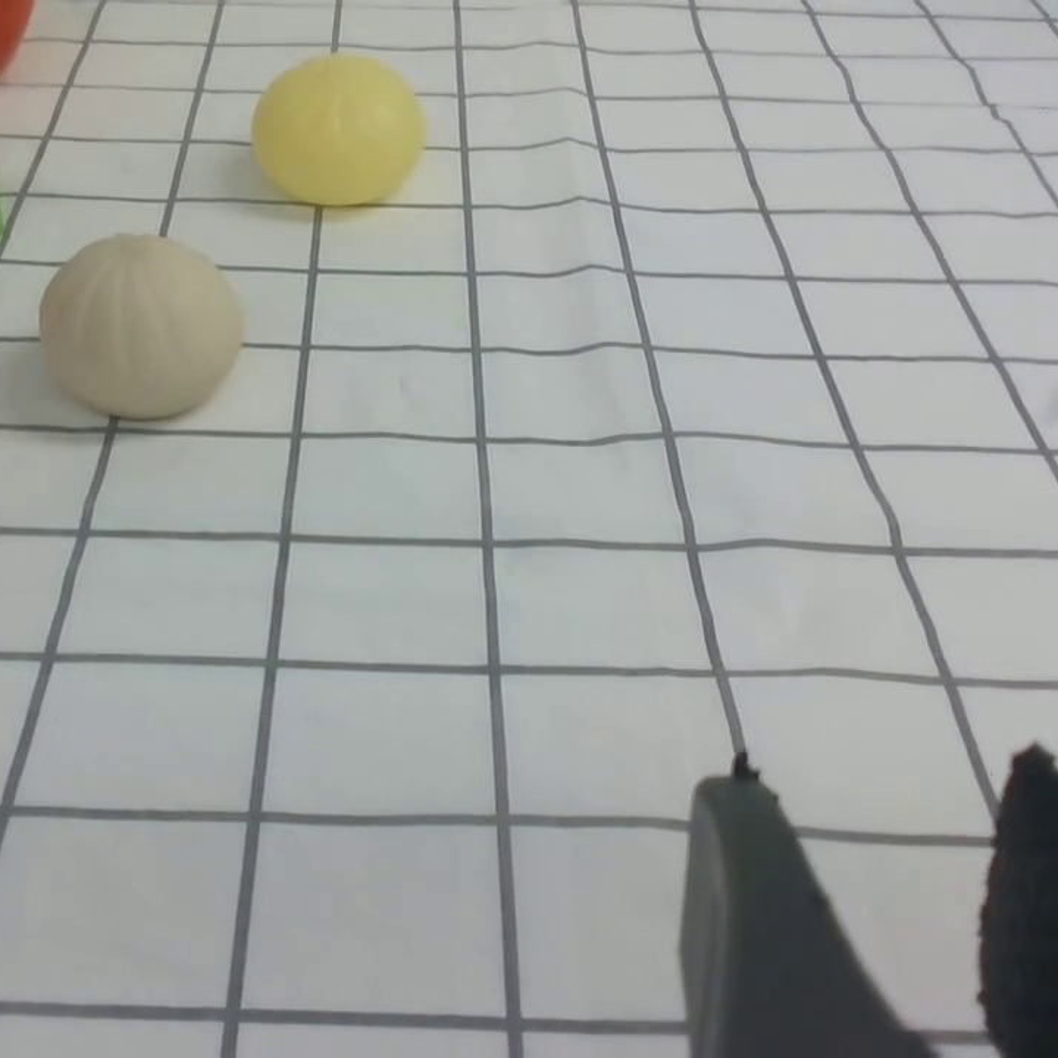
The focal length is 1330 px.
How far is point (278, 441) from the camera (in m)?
0.345
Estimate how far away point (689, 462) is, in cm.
33.9
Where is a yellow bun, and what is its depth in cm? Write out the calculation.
Pixel: (341, 112)
Edge pixels: (252, 130), (423, 130)
Size in the image = 423 - 252 = 171 px
Real size: about 5.4 cm
Depth = focal length * real size / size in the image = 1330 * 5.4 / 171 = 42.0 cm
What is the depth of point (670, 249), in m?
0.415
